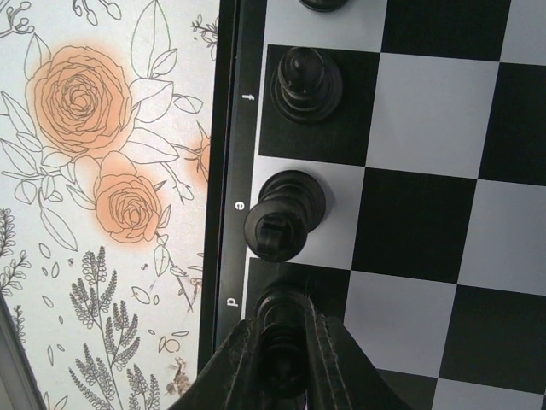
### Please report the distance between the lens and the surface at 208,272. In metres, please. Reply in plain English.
Measured from the camera, the surface at 208,272 is 0.120 m away.

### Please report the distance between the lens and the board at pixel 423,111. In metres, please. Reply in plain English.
Measured from the camera, the board at pixel 423,111 is 0.101 m away.

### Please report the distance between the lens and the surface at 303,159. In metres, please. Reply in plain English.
Measured from the camera, the surface at 303,159 is 0.108 m away.

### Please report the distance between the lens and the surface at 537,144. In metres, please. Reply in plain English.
Measured from the camera, the surface at 537,144 is 0.098 m away.

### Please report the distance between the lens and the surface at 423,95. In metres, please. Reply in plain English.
Measured from the camera, the surface at 423,95 is 0.101 m away.

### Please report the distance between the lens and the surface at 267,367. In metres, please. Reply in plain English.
Measured from the camera, the surface at 267,367 is 0.080 m away.

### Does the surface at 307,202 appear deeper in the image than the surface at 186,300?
No.

